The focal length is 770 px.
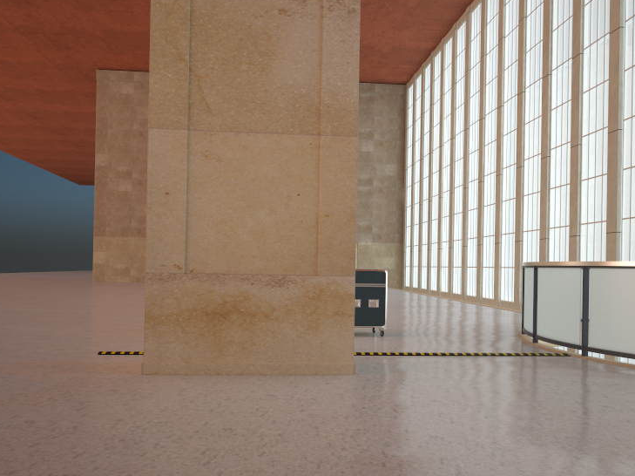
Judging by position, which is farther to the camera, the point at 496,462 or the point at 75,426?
the point at 75,426

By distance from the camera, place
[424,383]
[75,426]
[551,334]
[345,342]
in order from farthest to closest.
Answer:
[551,334], [345,342], [424,383], [75,426]

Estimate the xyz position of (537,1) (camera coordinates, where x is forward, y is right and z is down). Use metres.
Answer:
(34.71, 9.94, -10.71)

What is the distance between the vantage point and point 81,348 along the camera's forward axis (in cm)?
1446

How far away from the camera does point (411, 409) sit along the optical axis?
28.1 ft

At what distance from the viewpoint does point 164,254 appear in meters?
11.2

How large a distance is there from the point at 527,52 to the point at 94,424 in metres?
32.3

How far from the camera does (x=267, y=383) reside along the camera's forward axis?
410 inches

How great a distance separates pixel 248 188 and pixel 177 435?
4891mm

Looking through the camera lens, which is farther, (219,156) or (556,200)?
(556,200)

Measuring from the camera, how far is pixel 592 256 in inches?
1099

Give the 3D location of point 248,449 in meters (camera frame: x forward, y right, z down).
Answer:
(6.65, -0.59, 1.82)

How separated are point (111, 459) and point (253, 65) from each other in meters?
6.74

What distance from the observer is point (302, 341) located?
11295 millimetres

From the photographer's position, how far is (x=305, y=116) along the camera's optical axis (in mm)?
11438

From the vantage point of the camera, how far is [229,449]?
6.65 metres

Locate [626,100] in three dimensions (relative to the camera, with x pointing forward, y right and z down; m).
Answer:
(25.61, 10.44, -4.64)

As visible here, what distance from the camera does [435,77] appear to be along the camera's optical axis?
55.3 m

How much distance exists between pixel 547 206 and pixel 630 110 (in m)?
7.62

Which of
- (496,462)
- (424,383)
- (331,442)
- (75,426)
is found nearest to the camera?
(496,462)

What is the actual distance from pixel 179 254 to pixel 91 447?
15.7ft

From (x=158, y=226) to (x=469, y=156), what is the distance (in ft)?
120

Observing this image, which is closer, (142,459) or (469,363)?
(142,459)
